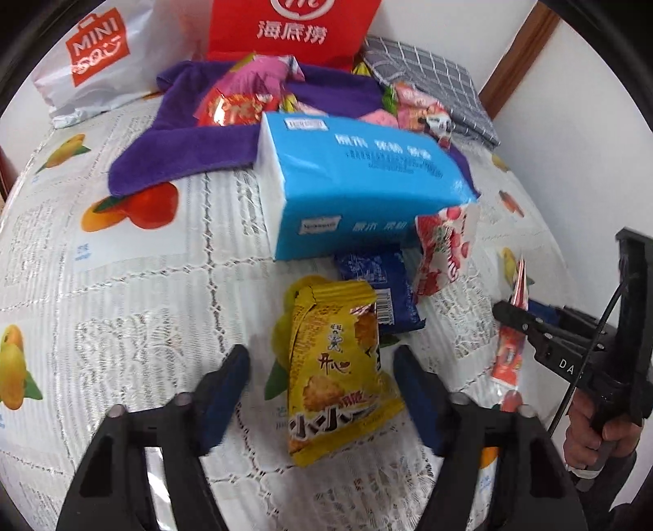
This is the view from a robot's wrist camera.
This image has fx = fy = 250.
What's the z-distance of the spot at 379,481 from the camera?
0.109 m
So is the spot at 380,321 further from the camera than 0.3 m, would you say? Answer yes or no.
no
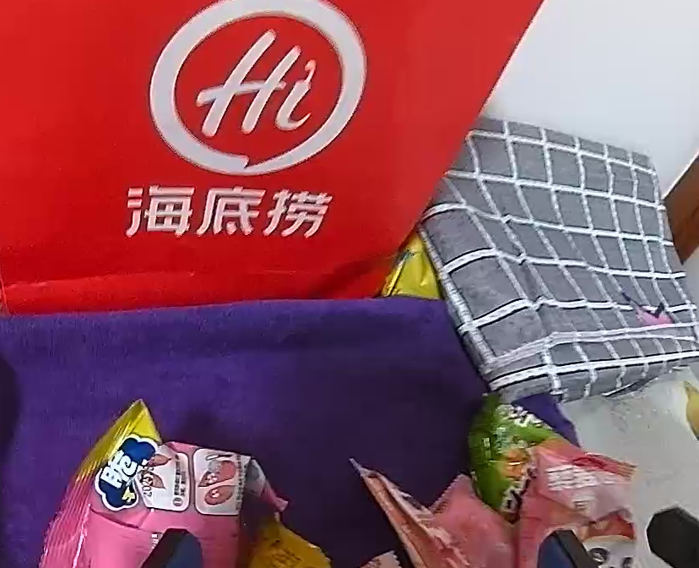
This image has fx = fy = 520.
What's the z-distance of the spot at 321,508 from the camera?
0.233 m
So is the spot at 236,458 further from the camera than 0.09 m, would you say? Answer yes or no.
yes
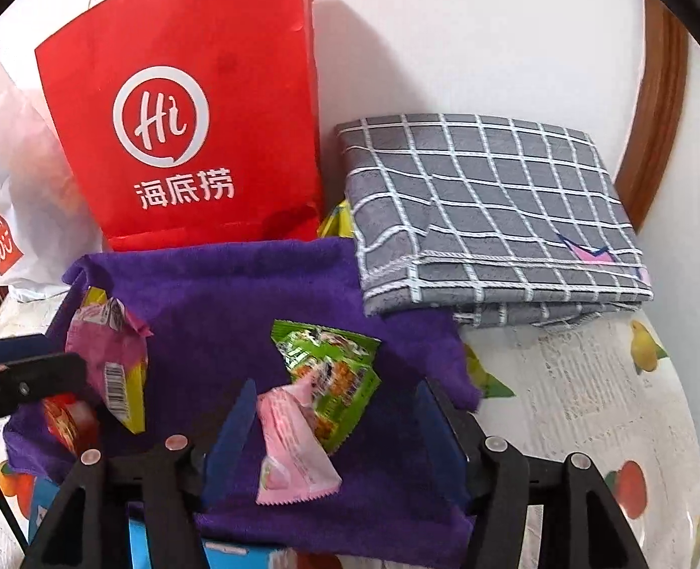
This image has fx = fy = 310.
What's the z-distance of the spot at 484,312 from the camera?
0.212 m
So is the spot at 142,402 further from the camera than 0.1 m, would you say? Answer yes or no.
yes
